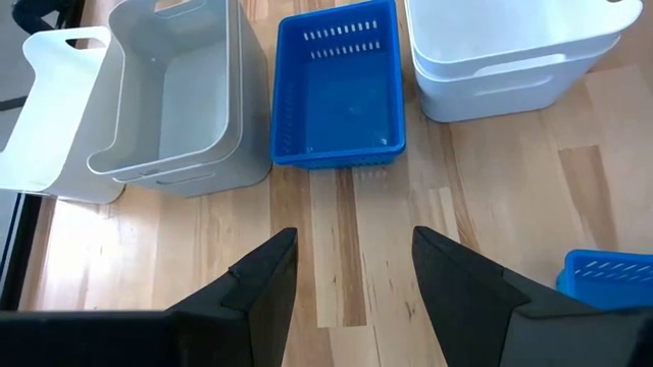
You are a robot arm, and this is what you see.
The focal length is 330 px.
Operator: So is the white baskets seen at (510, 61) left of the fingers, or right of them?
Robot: Right.
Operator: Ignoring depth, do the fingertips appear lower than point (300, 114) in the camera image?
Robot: Yes.
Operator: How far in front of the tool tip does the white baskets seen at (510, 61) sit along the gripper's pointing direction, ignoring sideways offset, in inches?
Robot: 5.6 inches.
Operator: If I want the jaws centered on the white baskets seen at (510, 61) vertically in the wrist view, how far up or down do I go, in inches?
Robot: 2.3 inches up.
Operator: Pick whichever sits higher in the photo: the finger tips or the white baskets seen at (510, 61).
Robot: The white baskets seen at (510, 61).
